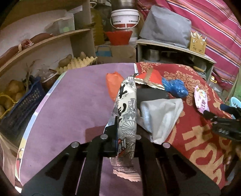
### Range to pixel (186,42)? No need to be exact.
Along the camera's viewing axis, pixel (186,42) is 556 mm out.

### So which is further, the orange bag near (113,84) or pixel (132,169)?
Of the orange bag near (113,84) and pixel (132,169), the one farther from the camera is the orange bag near (113,84).

### Which object, the red wrapper near (152,78) or pixel (147,149), has more distance to the camera?
Between pixel (147,149) and the red wrapper near (152,78), the one that lies farther from the camera is the red wrapper near (152,78).

### i need the depth for the white paper near (163,117)
No need to be exact.
The depth of the white paper near (163,117) is 114 mm.

